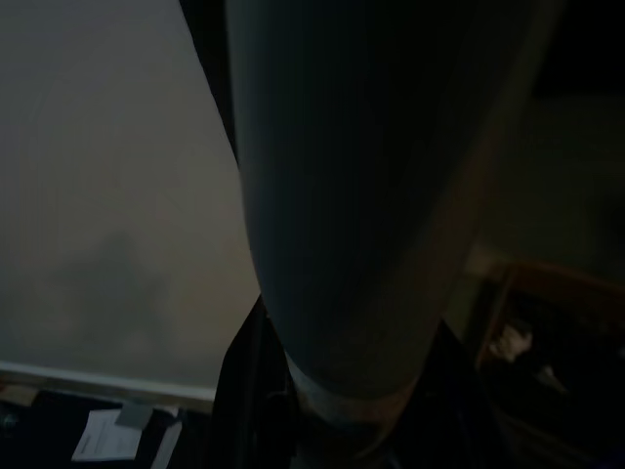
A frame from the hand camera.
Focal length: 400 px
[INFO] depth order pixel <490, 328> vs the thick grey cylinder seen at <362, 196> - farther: Pixel <490, 328>.
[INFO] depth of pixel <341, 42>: 0.05 m.
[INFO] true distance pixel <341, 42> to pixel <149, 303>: 0.51 m.
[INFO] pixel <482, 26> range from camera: 0.04 m.
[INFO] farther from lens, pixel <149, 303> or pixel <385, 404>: Pixel <149, 303>.
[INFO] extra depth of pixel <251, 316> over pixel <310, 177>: 0.03 m.
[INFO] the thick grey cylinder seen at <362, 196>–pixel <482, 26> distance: 0.02 m.
